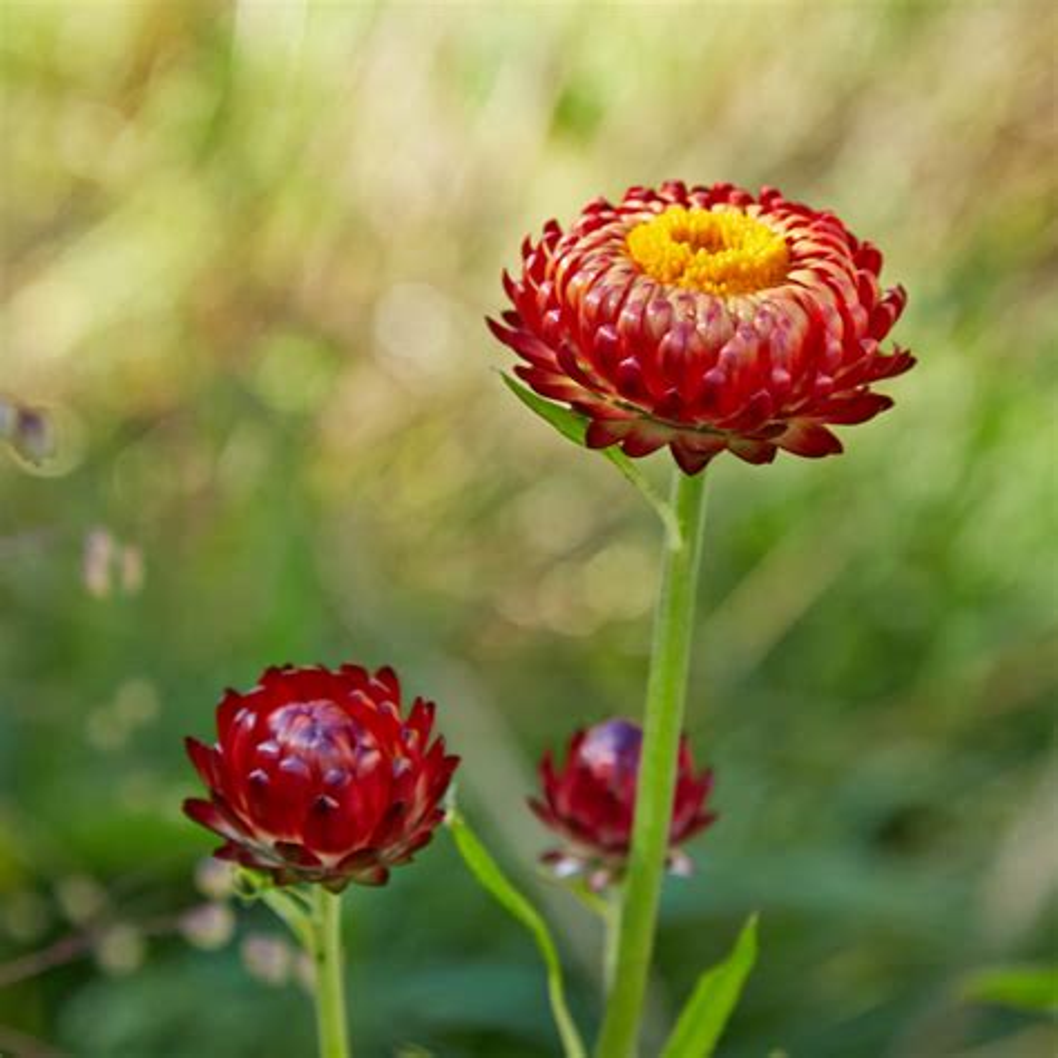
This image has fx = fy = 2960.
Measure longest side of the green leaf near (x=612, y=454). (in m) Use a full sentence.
End to end, the green leaf near (x=612, y=454) spans about 0.027 m.
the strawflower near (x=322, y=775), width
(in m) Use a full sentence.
The strawflower near (x=322, y=775) has a width of 0.029 m.
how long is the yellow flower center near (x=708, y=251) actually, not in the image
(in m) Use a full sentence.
Lengthwise, the yellow flower center near (x=708, y=251) comes in at around 0.019 m.
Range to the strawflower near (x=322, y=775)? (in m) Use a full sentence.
Judging by eye, the strawflower near (x=322, y=775) is 0.346 m from the camera.
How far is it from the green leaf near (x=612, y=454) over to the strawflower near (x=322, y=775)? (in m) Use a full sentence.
The green leaf near (x=612, y=454) and the strawflower near (x=322, y=775) sit about 0.050 m from each other.
